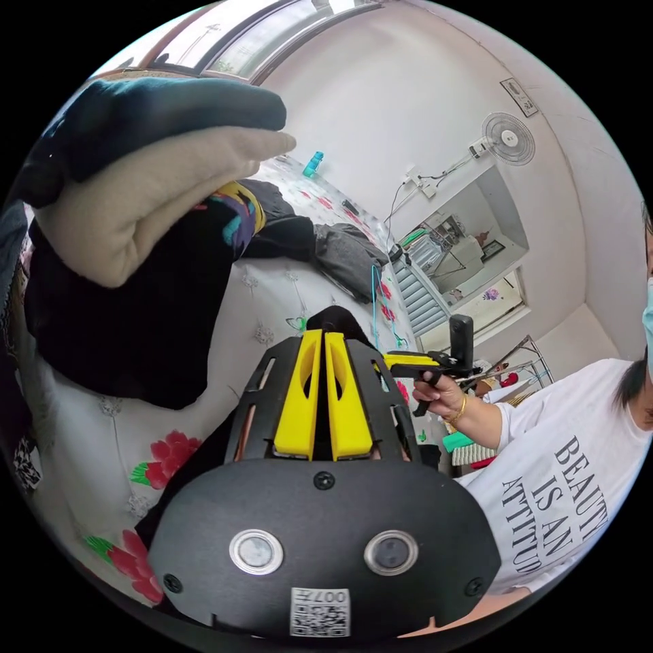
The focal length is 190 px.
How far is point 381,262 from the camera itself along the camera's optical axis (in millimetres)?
611

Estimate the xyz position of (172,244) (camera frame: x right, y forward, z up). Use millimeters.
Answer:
(-145, 130, 81)

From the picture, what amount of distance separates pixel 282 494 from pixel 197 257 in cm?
20.2

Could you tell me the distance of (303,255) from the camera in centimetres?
46.8

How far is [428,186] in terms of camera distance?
1231mm

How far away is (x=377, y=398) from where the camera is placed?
78 millimetres

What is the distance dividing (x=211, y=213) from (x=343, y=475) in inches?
9.13

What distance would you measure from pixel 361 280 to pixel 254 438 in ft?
1.616

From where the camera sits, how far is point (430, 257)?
3069mm

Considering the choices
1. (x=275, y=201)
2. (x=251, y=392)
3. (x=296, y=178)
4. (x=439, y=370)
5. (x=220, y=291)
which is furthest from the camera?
(x=296, y=178)

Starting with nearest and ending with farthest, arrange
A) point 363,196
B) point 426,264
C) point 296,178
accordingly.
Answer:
point 296,178, point 363,196, point 426,264

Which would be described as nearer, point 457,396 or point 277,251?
point 457,396

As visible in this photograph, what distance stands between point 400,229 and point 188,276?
1.968 meters

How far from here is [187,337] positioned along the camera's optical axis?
0.168 meters

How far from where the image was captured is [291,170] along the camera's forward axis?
1.149m

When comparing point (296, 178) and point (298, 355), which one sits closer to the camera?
point (298, 355)

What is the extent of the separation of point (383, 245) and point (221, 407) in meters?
1.641

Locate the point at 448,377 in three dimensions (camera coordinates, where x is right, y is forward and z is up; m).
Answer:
(0.194, 0.270, -0.074)

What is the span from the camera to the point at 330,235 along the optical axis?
49.9cm

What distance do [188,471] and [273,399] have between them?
0.572ft

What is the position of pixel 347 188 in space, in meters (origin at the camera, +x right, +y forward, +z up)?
(0.166, 1.445, 1.308)

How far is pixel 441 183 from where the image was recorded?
1189mm

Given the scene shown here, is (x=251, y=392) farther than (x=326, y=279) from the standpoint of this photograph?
No
